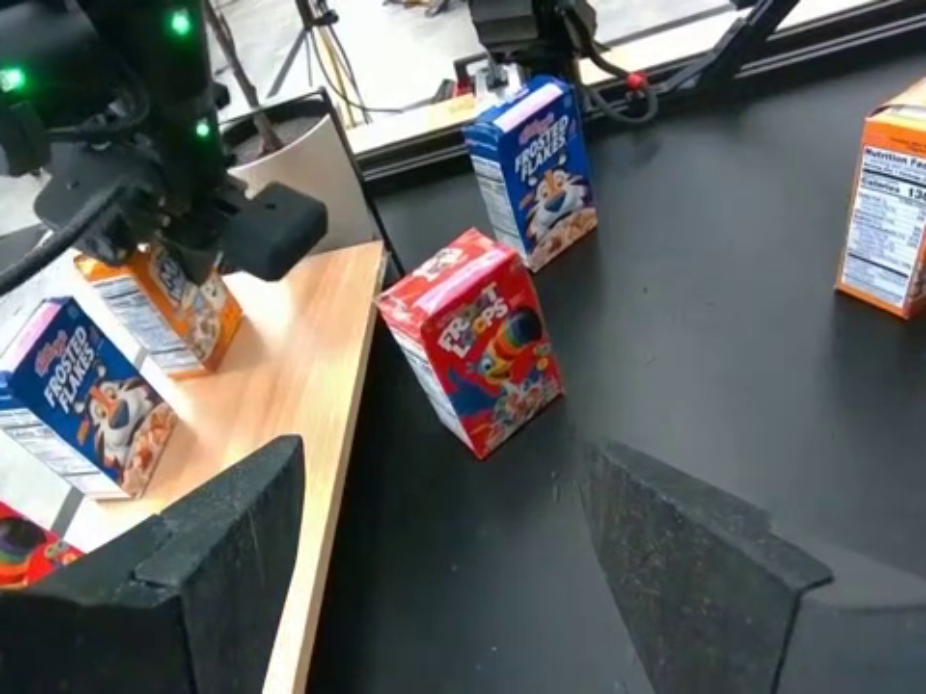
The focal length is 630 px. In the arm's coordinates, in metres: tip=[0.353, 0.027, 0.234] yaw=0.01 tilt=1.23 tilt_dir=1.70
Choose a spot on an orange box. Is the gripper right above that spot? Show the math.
Orange box: at (925, 211)
Going straight down, the gripper lands: below the picture
Gap right in the picture ≈ 0.221 m
Gap up in the picture ≈ 0.209 m
Picture right, in the arm's axes = (cos(yaw), sin(yaw)) = (cos(0.01), sin(0.01)) = (1.000, 0.010)
Picture up, in the arm's axes = (-sin(yaw), cos(yaw)) = (-0.010, 1.000)
Move = gap right · picture right + gap up · picture up = 0.221 · (1.000, 0.010) + 0.209 · (-0.010, 1.000) = (0.219, 0.211) m
New position = tip + move = (0.353, 0.027) + (0.219, 0.211) = (0.572, 0.238) m
Length of the move = √(0.219² + 0.211²) = 0.304 m
Lined up (within 0.02 m)? 0.304 ≥ 0.02, so no
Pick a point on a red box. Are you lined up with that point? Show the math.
Red box: at (462, 309)
Going straight down, the gripper lands: below the picture
Gap right in the picture ≈ -0.010 m
Gap up in the picture ≈ 0.193 m
Picture right, in the arm's axes = (cos(yaw), sin(yaw)) = (cos(0.01), sin(0.01)) = (1.000, 0.010)
Picture up, in the arm's axes = (-sin(yaw), cos(yaw)) = (-0.010, 1.000)
Move = gap right · picture right + gap up · picture up = -0.010 · (1.000, 0.010) + 0.193 · (-0.010, 1.000) = (-0.012, 0.193) m
New position = tip + move = (0.353, 0.027) + (-0.012, 0.193) = (0.341, 0.220) m
Length of the move = √((-0.012)² + 0.193²) = 0.193 m
Lined up (within 0.02 m)? 0.193 ≥ 0.02, so no
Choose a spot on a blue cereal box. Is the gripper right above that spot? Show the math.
Blue cereal box: at (525, 135)
Going straight down, the gripper lands: below the picture
Gap right in the picture ≈ 0.053 m
Gap up in the picture ≈ 0.350 m
Picture right, in the arm's axes = (cos(yaw), sin(yaw)) = (cos(0.01), sin(0.01)) = (1.000, 0.010)
Picture up, in the arm's axes = (-sin(yaw), cos(yaw)) = (-0.010, 1.000)
Move = gap right · picture right + gap up · picture up = 0.053 · (1.000, 0.010) + 0.350 · (-0.010, 1.000) = (0.050, 0.351) m
New position = tip + move = (0.353, 0.027) + (0.050, 0.351) = (0.403, 0.378) m
Length of the move = √(0.050² + 0.351²) = 0.355 m
Lined up (within 0.02 m)? 0.355 ≥ 0.02, so no
